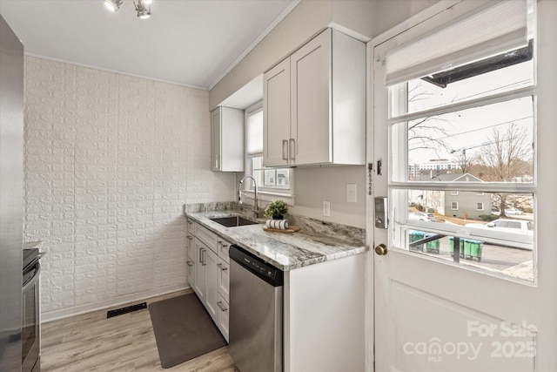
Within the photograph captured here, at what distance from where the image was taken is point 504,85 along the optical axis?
1108 millimetres

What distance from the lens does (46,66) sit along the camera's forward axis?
2490mm

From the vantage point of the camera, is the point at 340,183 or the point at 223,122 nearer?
the point at 340,183

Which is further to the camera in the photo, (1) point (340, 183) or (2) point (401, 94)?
(1) point (340, 183)

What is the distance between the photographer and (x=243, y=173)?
335cm

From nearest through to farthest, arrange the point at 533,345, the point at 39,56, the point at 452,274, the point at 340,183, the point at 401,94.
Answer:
the point at 533,345
the point at 452,274
the point at 401,94
the point at 340,183
the point at 39,56

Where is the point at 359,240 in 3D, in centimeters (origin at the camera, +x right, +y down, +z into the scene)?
(53, 36, 168)

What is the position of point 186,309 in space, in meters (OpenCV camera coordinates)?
(-0.95, 1.28, 2.65)

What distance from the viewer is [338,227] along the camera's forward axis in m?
1.83

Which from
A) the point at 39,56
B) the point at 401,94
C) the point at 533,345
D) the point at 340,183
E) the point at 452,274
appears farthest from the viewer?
the point at 39,56

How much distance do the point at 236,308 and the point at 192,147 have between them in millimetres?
2158

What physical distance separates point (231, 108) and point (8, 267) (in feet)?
8.92

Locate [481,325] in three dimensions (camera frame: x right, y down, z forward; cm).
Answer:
(92, 63, 116)

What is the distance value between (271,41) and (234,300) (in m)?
1.95

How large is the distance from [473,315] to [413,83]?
1.22 m

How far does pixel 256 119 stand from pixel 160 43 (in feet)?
4.00

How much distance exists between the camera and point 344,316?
5.07ft

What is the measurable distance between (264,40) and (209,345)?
252cm

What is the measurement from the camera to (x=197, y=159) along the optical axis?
10.8ft

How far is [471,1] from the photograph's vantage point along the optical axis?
46.3 inches

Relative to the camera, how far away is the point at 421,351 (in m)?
1.38

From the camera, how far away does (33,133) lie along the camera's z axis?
2426 millimetres
